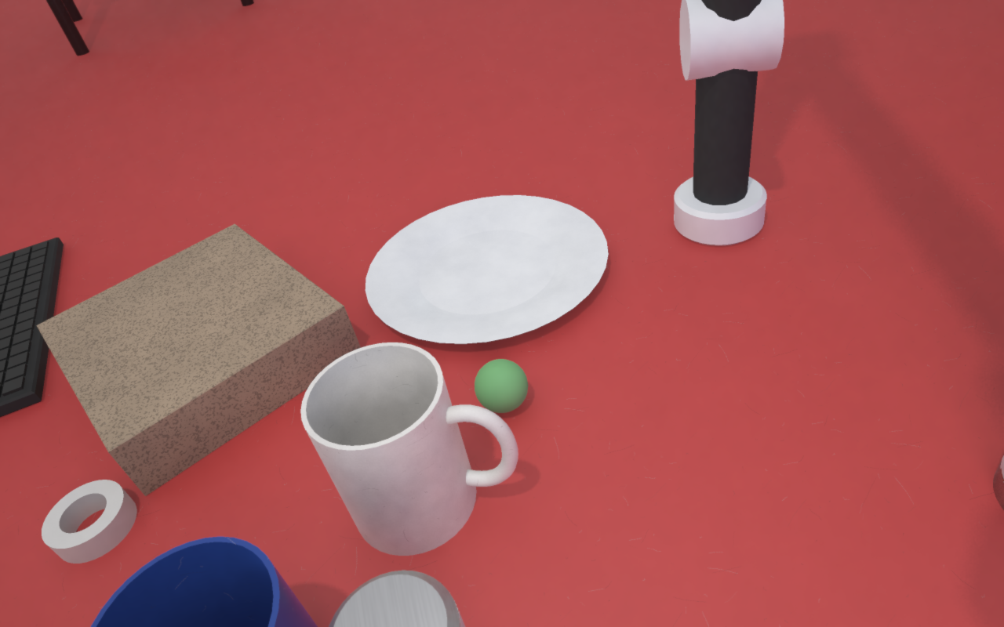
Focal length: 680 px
Q1. The ball seen at (x=500, y=385) or the mug seen at (x=407, y=469), which one's closer?
A1. The mug

Q2. Report the depth value at the plate seen at (x=486, y=269).
A2. 0.644 meters

Q3. The surface at (x=168, y=596) is less than 0.18 meters from camera, true? (yes/no)
A3. No

Q4. Work out how far the surface at (x=717, y=116) is from the camera's viewpoint.
A4. 0.557 meters

Q5. Estimate the distance from the camera to the surface at (x=43, y=330).
A5. 0.594 meters

Q6. Is the surface at (x=867, y=482) at a shallower depth than the surface at (x=50, y=310)? (yes/no)
A6. Yes

Q7. Tell me the distance between the surface at (x=717, y=116) and the surface at (x=867, y=482).
A7. 0.304 meters

